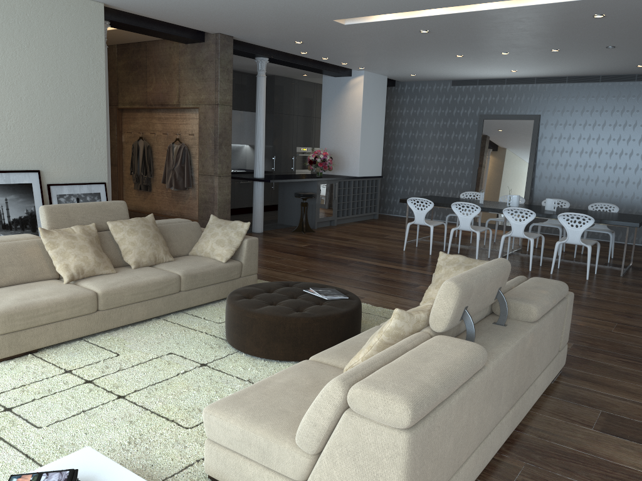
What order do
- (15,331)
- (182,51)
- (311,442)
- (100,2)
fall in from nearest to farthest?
1. (311,442)
2. (15,331)
3. (100,2)
4. (182,51)

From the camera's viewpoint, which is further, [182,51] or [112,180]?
[112,180]

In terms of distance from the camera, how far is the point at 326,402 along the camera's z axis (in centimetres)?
203

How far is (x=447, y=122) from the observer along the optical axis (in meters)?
11.8

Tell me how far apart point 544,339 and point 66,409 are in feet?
9.07

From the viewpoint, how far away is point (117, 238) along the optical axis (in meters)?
4.85

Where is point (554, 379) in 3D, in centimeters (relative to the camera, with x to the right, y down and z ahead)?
(161, 96, 384)

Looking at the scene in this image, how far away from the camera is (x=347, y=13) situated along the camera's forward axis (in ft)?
20.5

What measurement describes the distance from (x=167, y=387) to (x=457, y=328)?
5.89 ft

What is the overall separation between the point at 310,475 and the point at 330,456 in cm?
15

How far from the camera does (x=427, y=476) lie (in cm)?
202

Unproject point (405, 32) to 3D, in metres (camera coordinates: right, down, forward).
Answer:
(1.09, -2.67, 7.14)

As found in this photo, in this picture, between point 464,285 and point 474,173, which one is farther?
point 474,173

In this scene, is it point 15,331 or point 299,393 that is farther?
point 15,331

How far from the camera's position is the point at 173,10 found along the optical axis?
645 centimetres

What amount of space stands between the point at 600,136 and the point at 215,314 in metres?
8.44

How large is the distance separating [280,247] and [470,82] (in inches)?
233

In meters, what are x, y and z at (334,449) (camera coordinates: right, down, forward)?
(0.05, 0.77, 2.04)

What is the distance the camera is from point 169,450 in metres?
2.72

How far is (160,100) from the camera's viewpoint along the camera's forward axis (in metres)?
8.54

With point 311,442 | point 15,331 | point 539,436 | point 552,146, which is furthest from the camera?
point 552,146

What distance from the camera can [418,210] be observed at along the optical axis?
8.24 metres

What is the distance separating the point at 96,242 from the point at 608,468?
3.98m
